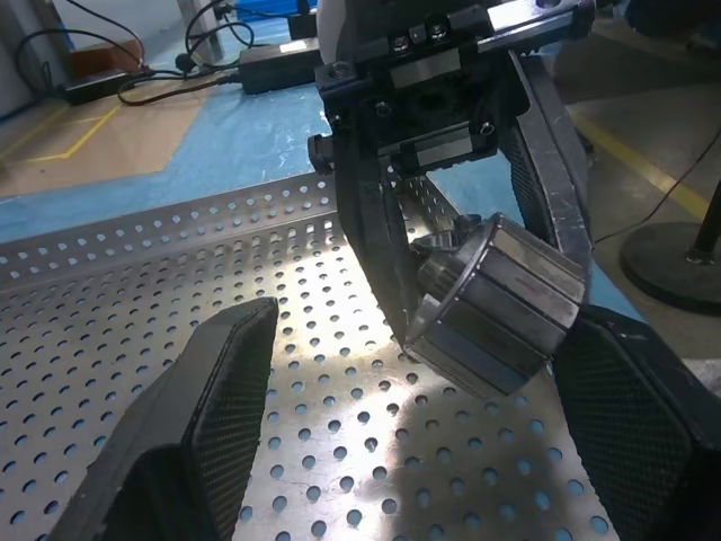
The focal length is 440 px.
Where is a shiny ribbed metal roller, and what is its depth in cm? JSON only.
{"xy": [497, 310], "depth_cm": 8.6}
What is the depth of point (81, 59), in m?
0.824
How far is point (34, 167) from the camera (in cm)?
52.9
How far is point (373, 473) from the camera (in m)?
0.181
